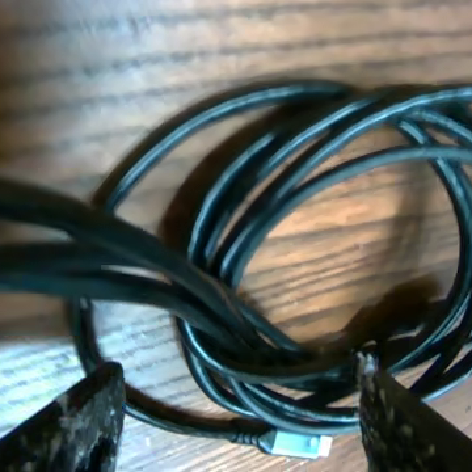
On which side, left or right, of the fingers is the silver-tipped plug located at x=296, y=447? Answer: right
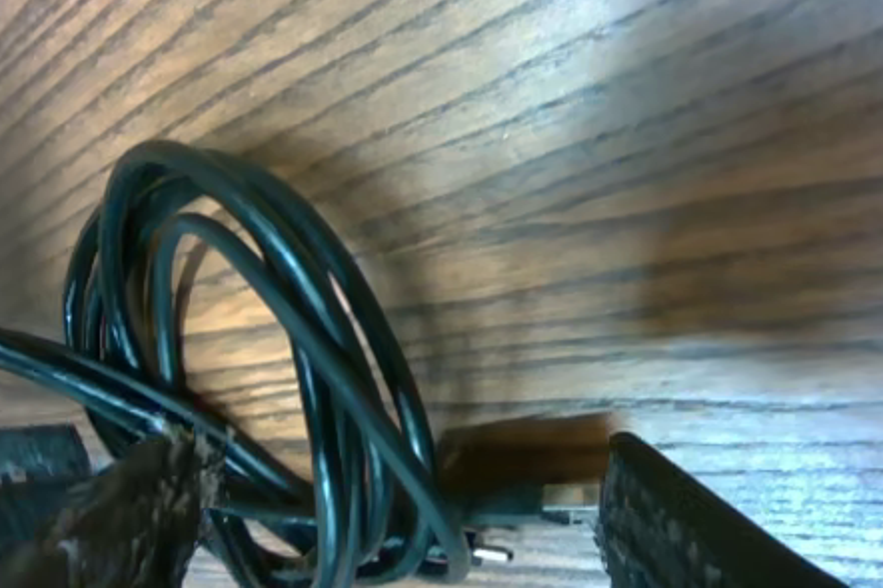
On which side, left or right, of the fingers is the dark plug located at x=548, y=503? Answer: right
